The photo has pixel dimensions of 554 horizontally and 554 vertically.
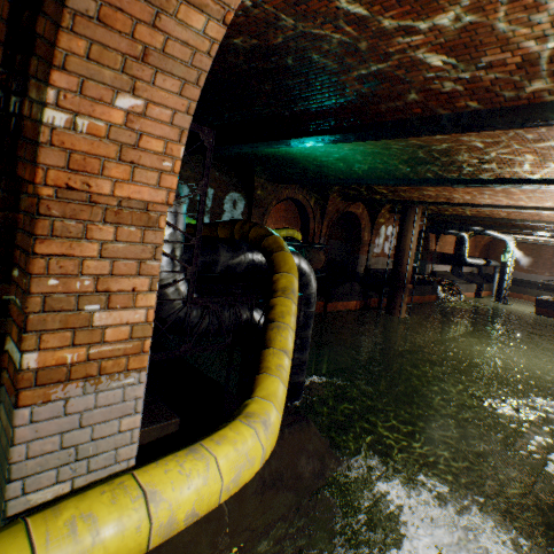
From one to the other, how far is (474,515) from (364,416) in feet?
18.5

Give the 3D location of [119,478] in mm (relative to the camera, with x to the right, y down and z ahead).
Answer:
(-858, 1090, 2101)

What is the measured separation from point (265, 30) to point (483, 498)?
14370mm

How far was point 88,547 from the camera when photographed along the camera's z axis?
1.82 m

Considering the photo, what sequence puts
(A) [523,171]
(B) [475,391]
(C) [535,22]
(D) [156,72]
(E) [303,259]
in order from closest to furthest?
(D) [156,72] → (C) [535,22] → (E) [303,259] → (A) [523,171] → (B) [475,391]

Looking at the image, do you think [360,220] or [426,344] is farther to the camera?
[426,344]

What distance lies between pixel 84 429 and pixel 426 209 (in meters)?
19.1

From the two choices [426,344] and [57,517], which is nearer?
[57,517]

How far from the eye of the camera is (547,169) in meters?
8.04

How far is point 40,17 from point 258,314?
14.1 ft

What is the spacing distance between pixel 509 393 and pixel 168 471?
2501 centimetres

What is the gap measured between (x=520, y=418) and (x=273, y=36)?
70.5 ft

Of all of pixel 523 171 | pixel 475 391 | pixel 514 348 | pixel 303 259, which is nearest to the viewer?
pixel 303 259

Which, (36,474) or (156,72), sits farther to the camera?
(36,474)

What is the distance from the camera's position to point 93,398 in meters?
2.08

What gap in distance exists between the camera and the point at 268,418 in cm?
317

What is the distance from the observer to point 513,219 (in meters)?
17.6

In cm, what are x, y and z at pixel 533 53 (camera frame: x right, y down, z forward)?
(273, -238, 373)

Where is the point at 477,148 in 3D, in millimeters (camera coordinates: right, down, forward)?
(4398, -2837, 7865)

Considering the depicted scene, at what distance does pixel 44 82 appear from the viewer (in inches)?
61.8

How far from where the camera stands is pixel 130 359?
85.8 inches

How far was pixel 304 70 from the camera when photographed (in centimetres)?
509

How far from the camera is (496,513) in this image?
11.6 metres
